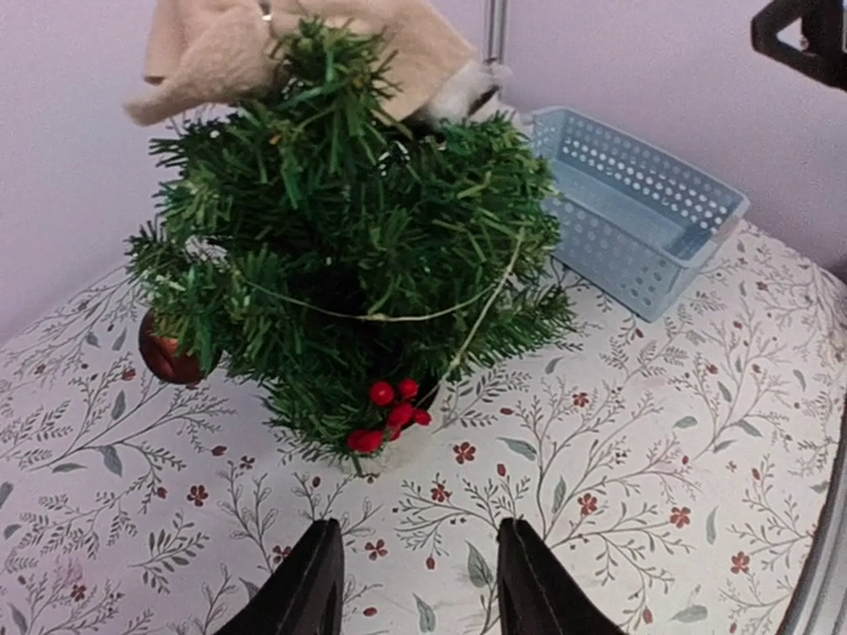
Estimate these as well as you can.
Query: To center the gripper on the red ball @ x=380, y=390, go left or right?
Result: left
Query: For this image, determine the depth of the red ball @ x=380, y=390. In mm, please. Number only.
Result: 154
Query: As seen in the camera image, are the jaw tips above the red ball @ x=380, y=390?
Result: no
